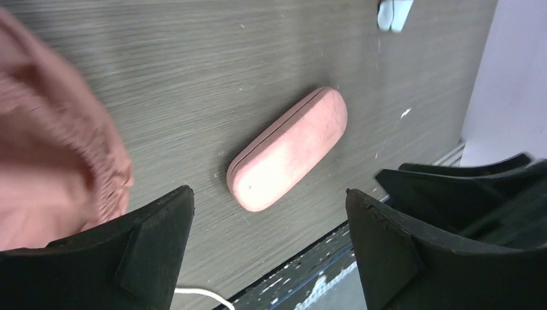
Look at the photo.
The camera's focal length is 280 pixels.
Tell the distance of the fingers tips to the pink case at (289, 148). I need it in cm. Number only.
12.4

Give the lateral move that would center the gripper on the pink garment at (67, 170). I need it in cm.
left by 12.5

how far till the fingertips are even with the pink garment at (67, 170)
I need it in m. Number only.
0.021

